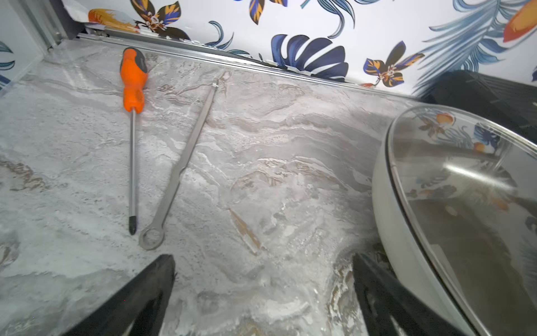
Q: Robot self-check: advance 0.16m in gripper direction; still short of the wrench located at [180, 166]? (yes/no)
A: No
Q: Does the wrench located at [180, 166] lie on the left-hand or right-hand side of the gripper?
A: left
Q: Vertically, in the tool's frame, how far is it from the tool tip's line to the orange screwdriver located at [133, 77] in m? Number only. Count up as positive.
A: 0.065
